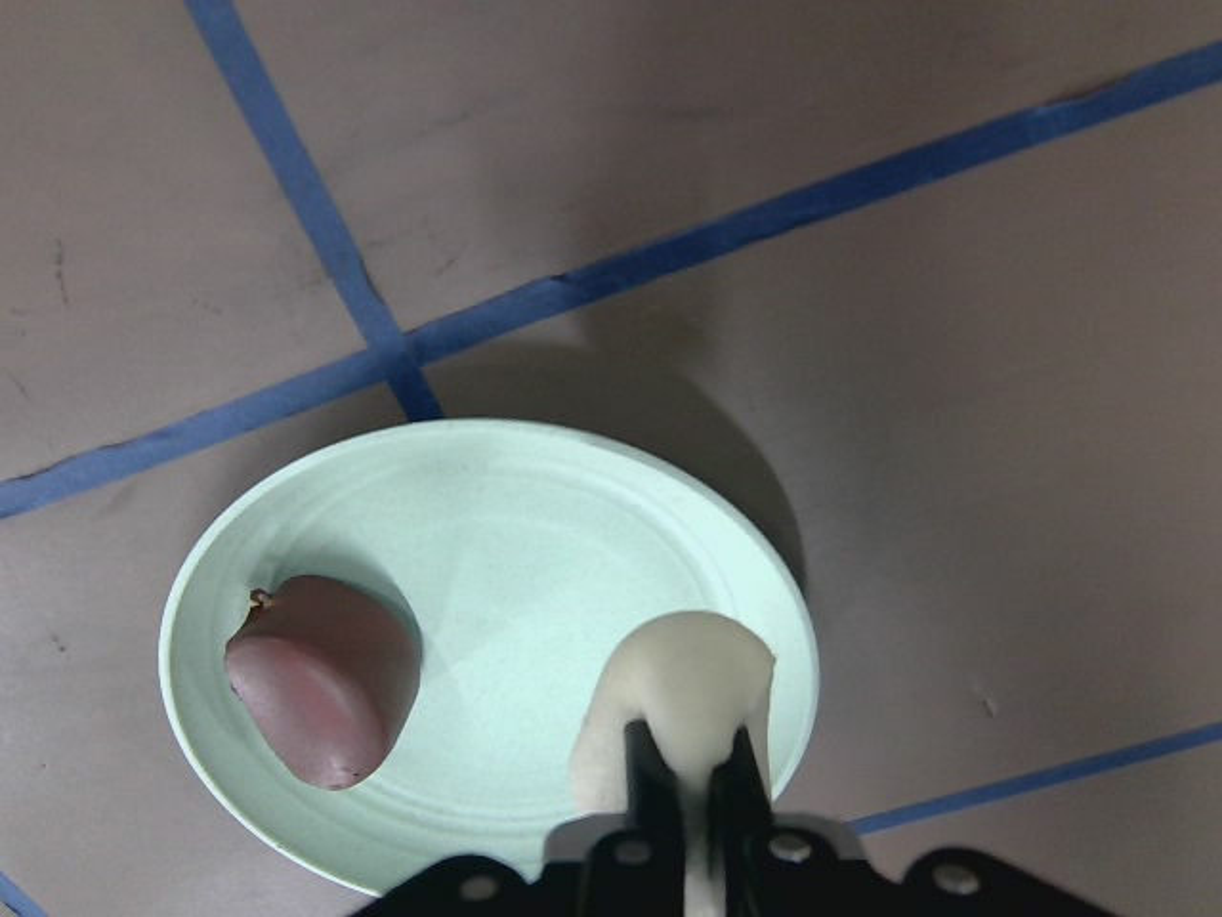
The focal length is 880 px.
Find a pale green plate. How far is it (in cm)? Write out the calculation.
Location: (527, 539)
Opposite edges: (181, 746), (768, 545)
Apparent size = √((768 − 181)² + (746 − 545)²) = 620 px
True size ≈ 18.9 cm
Distance from the camera = focal length × true size / apparent size = 880 × 18.9 / 620 = 26.8 cm
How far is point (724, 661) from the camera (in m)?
0.164
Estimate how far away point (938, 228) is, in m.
0.228
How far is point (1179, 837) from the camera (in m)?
0.346
